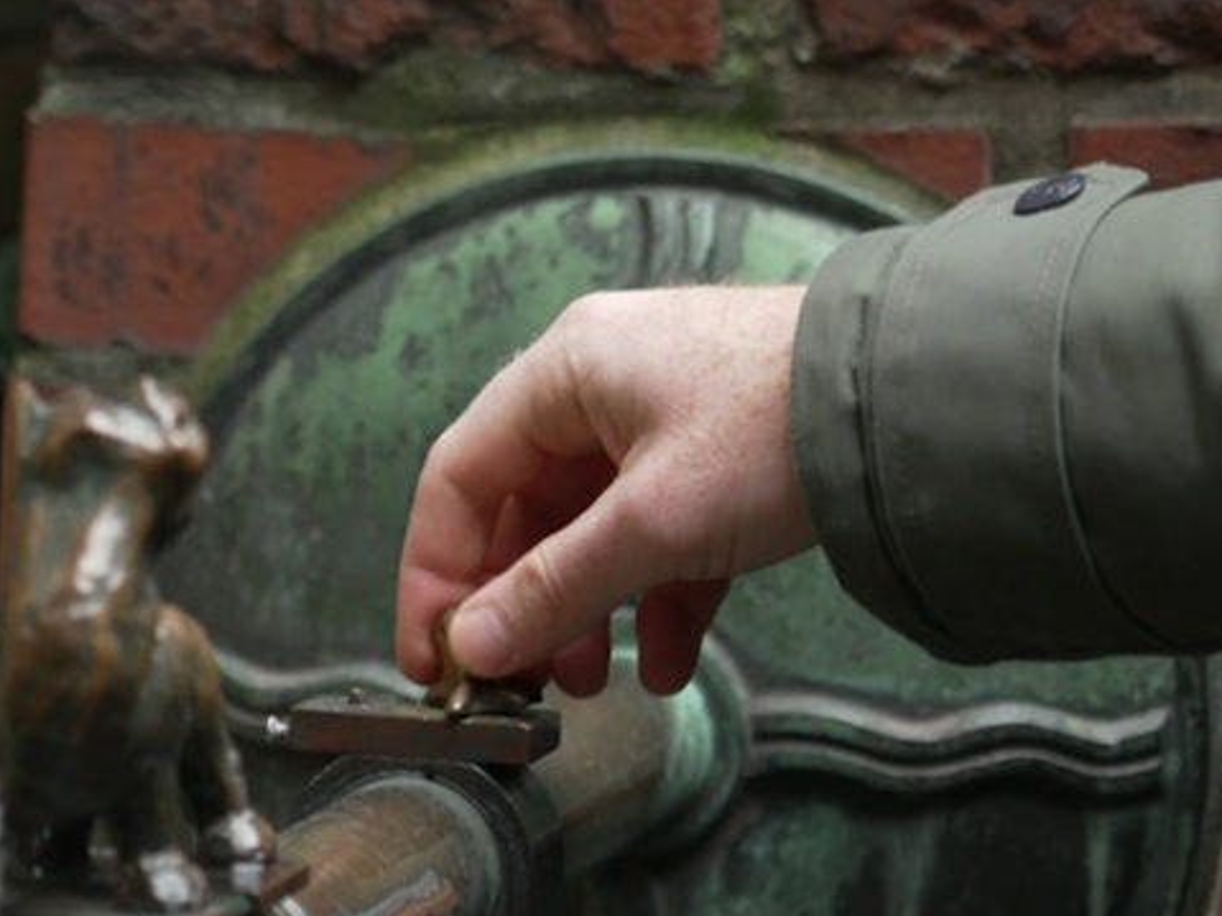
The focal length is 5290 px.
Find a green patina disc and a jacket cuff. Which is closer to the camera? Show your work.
Green patina disc: pixel (815, 886), depth ≈ 134.5 cm
Jacket cuff: pixel (955, 422), depth ≈ 114.4 cm
Compare the depths: 114.4 < 134.5
Answer: jacket cuff
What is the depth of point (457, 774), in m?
1.147
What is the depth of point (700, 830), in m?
1.339
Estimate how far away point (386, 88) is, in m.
1.377
